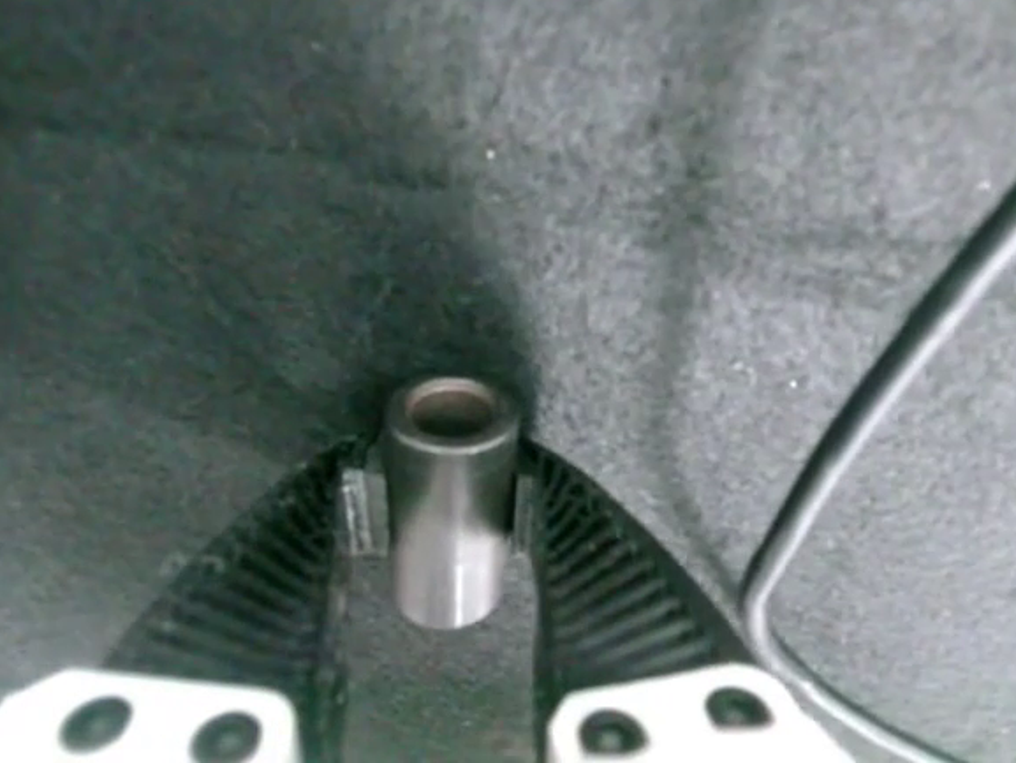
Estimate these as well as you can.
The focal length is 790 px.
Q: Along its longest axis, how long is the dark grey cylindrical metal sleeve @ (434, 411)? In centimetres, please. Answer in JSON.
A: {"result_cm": 4}
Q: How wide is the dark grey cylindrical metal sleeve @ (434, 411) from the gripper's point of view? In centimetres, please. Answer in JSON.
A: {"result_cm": 2}
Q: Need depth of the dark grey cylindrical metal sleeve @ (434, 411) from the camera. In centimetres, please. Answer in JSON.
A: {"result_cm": 13}
